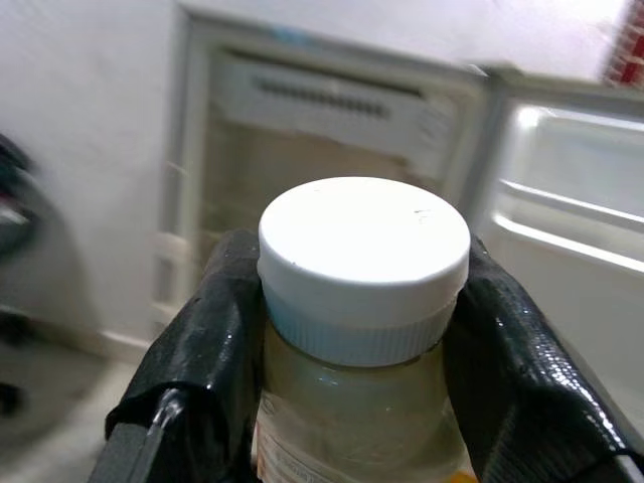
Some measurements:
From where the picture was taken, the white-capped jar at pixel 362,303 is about 5.8cm away.
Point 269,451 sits 8.5cm from the camera.
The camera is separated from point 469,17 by 86.0cm.
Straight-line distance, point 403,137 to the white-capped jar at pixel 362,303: 57.1cm.
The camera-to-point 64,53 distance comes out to 88.3cm.
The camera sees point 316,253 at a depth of 6.2cm.
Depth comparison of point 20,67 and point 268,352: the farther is point 20,67.
